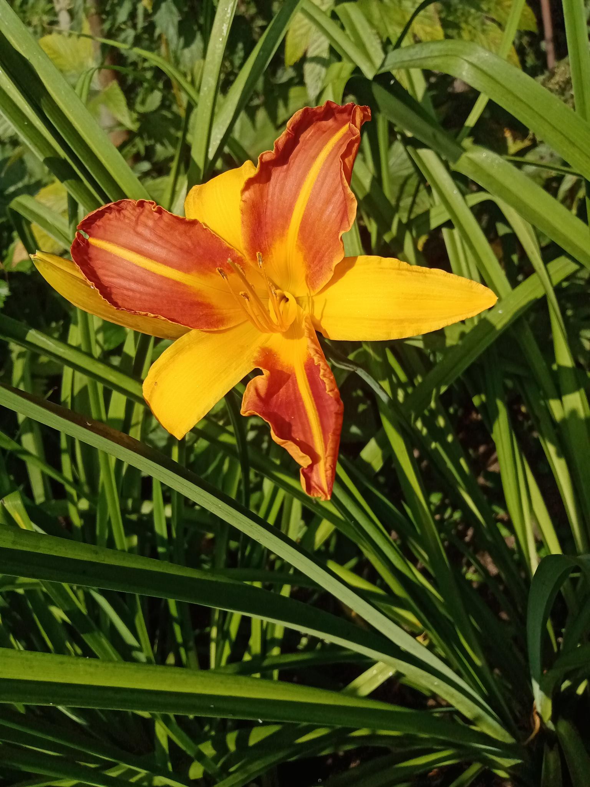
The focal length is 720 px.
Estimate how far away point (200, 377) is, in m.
0.22
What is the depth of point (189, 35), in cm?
38.8
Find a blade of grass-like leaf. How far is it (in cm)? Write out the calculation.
Pixel: (484, 335)
Opposite edges: (404, 409), (566, 258)
Span in pixels = √((566 − 404)² + (409 − 258)²) = 221 px
Real span ≈ 8.9 cm
Distance = focal length × real span / span in pixels = 720 × 8.9 / 221 = 29.0 cm
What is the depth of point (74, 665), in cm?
19.3
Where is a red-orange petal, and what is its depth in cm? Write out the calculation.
Pixel: (304, 198)
Opposite edges: (279, 286), (331, 102)
Span in pixels = √((331 − 279)² + (286 − 102)²) = 191 px
Real span ≈ 5.9 cm
Distance = focal length × real span / span in pixels = 720 × 5.9 / 191 = 22.2 cm
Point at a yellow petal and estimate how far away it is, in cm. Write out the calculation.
Pixel: (392, 301)
Opposite edges: (303, 304), (495, 296)
Span in pixels = √((495 − 303)² + (304 − 296)²) = 192 px
Real span ≈ 5.7 cm
Distance = focal length × real span / span in pixels = 720 × 5.7 / 192 = 21.4 cm
